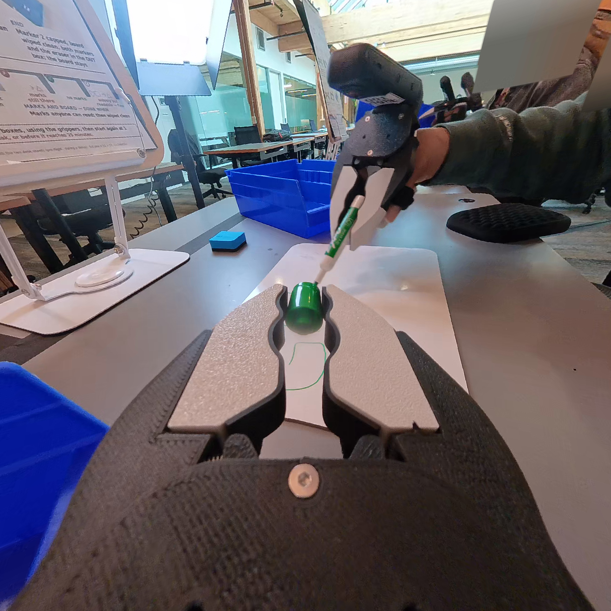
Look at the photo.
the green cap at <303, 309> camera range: 0.118 m.
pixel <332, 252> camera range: 0.292 m.
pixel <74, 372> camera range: 0.239 m.
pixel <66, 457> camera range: 0.128 m.
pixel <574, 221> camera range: 2.368 m.
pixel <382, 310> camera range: 0.282 m.
